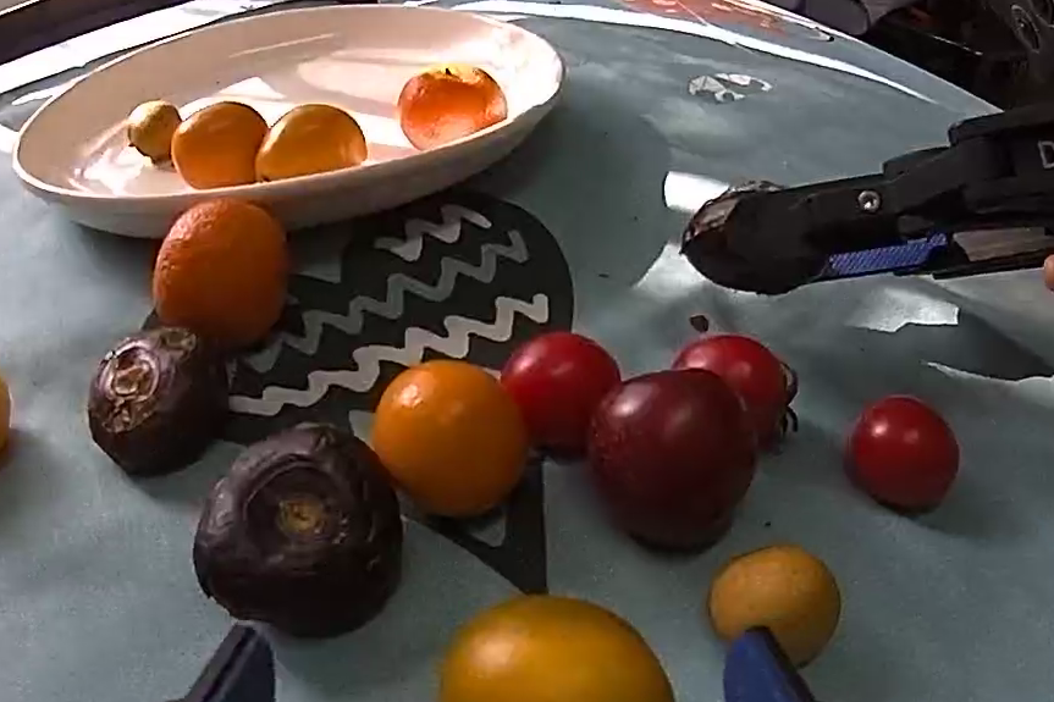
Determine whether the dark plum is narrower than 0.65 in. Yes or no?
no
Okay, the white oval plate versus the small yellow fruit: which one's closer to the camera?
the small yellow fruit
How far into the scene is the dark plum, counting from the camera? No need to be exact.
6 in
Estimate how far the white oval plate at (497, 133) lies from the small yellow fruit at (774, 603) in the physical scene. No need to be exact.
7 in
